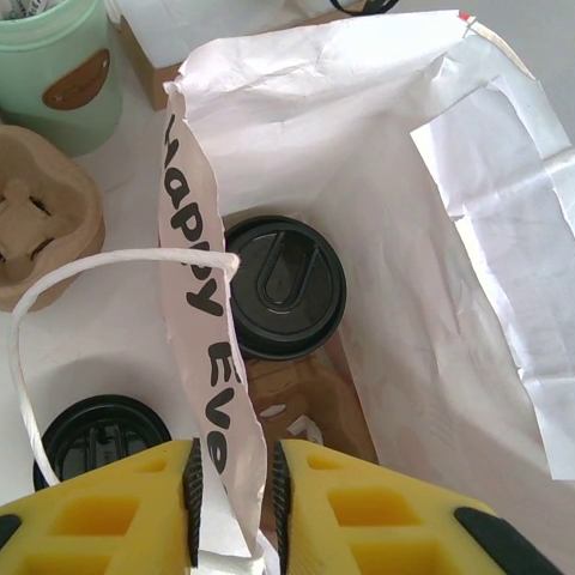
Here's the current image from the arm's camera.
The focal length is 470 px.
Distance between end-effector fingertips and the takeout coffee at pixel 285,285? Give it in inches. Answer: about 7.5 inches
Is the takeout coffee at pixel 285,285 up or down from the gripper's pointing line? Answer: down
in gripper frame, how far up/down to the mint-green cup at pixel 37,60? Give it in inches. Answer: 2.9 inches up
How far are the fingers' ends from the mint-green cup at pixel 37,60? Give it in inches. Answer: about 11.2 inches
